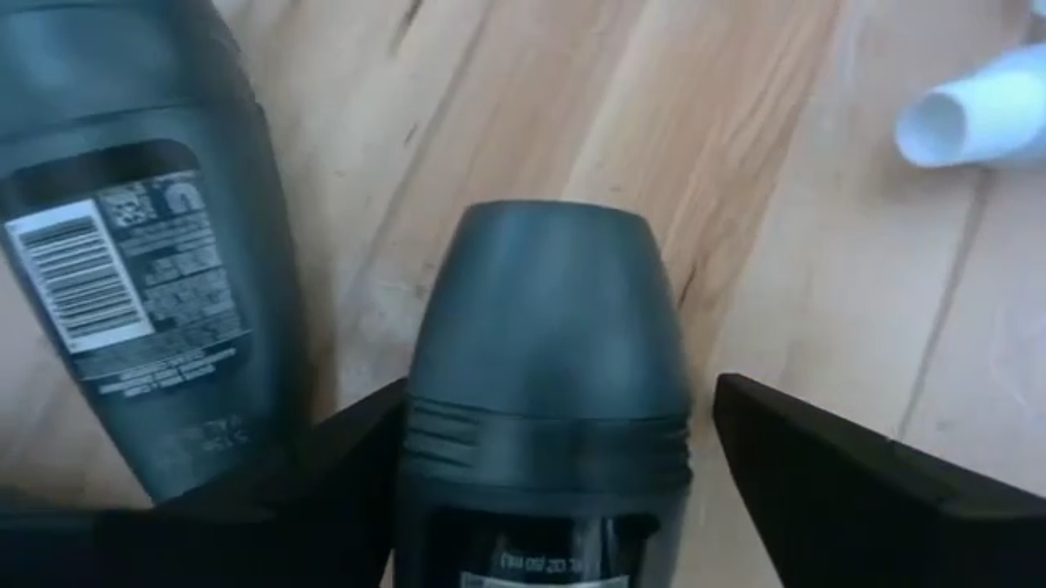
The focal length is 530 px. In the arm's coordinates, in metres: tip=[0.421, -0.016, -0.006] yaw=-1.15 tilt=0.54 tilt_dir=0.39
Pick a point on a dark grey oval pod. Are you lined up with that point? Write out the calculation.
Dark grey oval pod: at (548, 360)
Where the gripper would land: (576, 391)
Gap right in the picture ≈ -0.008 m
Gap up in the picture ≈ 0.004 m
Picture right, in the arm's axes = (cos(yaw), sin(yaw)) = (cos(-1.15), sin(-1.15)) = (0.408, -0.913)
Picture up, in the arm's axes = (-sin(yaw), cos(yaw)) = (0.913, 0.408)
Move = gap right × picture right + gap up × picture up = -0.008 × (0.408, -0.913) + 0.004 × (0.913, 0.408) = (0.000, 0.009) m
Target = tip + move = (0.421, -0.016) + (0.000, 0.009) = (0.421, -0.007) m
Distance to move = √(0.000² + 0.009²) = 0.009 m
Lined up (within 0.02 m)? 0.009 < 0.02, so yes
